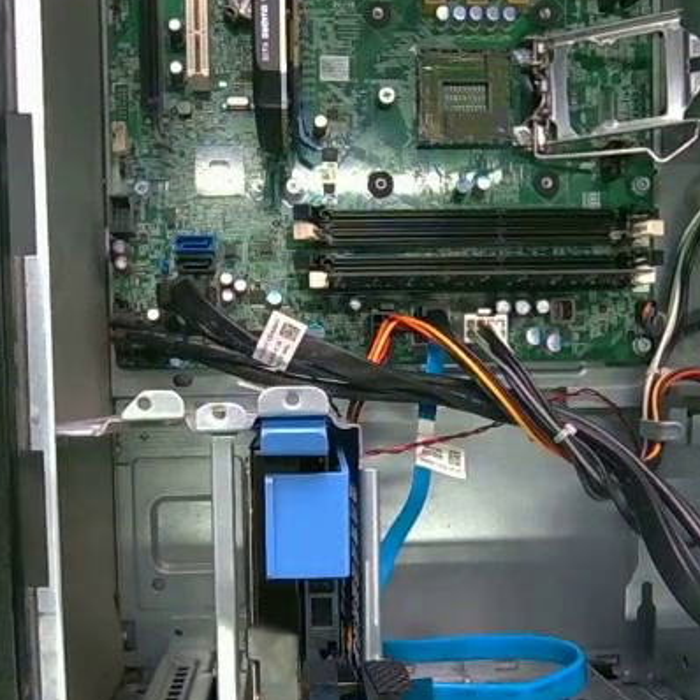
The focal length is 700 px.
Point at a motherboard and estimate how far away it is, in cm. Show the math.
Pixel: (322, 160)
Edges: (109, 178), (653, 178)
Size in pixels = 653 - 109 = 544 px
Actual size ≈ 24.5 cm
Distance from the camera = focal length · actual size / size in pixels = 700 · 24.5 / 544 = 31.5 cm
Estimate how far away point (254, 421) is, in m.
0.17
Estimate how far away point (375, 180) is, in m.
0.31
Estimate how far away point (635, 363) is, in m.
0.32
